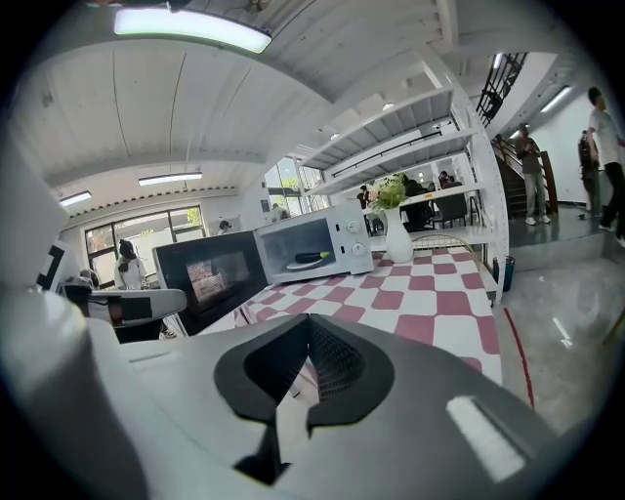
[request] please estimate depth for the spot at pixel (x=405, y=287)
Round it.
[reply] around 33 centimeters
[request] checking depth order, the spot at pixel (x=383, y=148) or the spot at pixel (x=180, y=200) nearer the camera?
[reply] the spot at pixel (x=383, y=148)
[request] Along the viewing direction, how far away is the spot at pixel (x=256, y=315)? Round it.
[reply] around 39 centimeters
[request] State how much farther from the camera the spot at pixel (x=362, y=128) is than the spot at pixel (x=345, y=351). Round it.
[reply] around 114 centimeters
[request] distance camera the spot at pixel (x=268, y=234)
Round it.
[reply] around 59 centimeters
